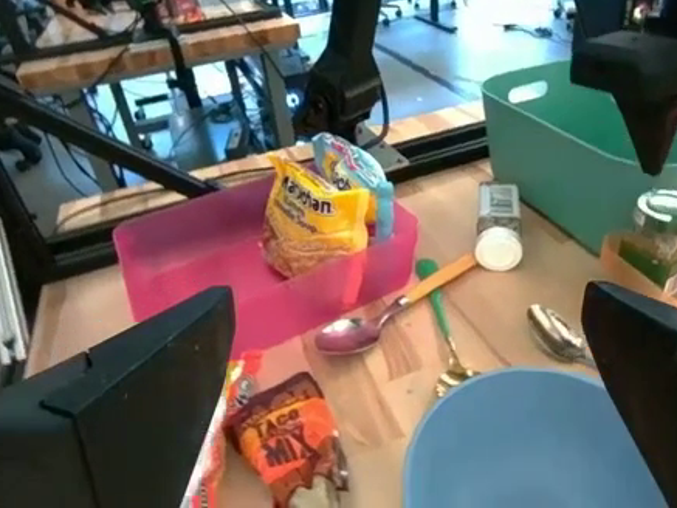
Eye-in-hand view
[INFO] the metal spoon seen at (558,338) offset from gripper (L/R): Right 13.5 centimeters.
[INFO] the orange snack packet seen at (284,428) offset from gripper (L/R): Left 7.3 centimeters.
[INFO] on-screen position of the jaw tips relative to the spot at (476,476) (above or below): Above.
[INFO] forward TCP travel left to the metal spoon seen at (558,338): 24.5 centimeters.
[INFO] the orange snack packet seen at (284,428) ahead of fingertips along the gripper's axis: 18.4 centimeters.
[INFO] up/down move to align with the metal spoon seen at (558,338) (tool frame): Down 16.7 centimeters.
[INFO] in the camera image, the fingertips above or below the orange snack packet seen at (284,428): Above.
